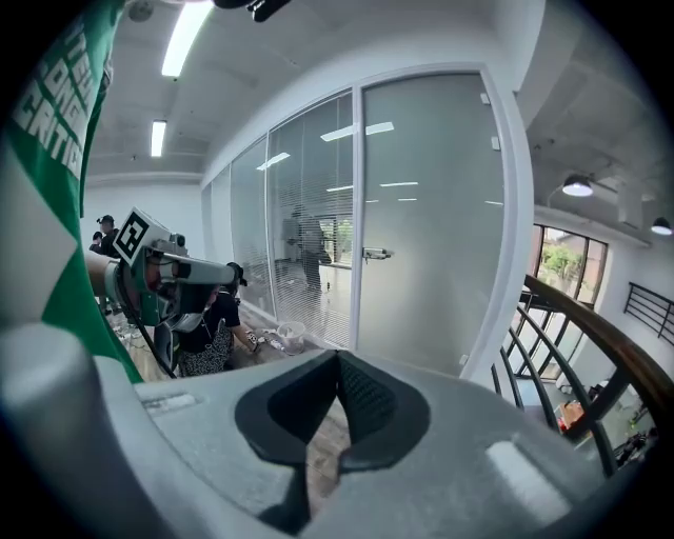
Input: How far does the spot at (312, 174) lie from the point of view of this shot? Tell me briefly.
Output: 1.22 m.
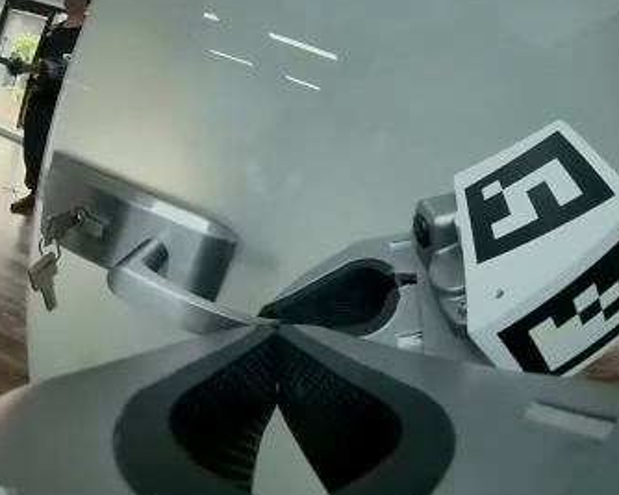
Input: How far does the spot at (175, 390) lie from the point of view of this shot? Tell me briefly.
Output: 0.07 m.
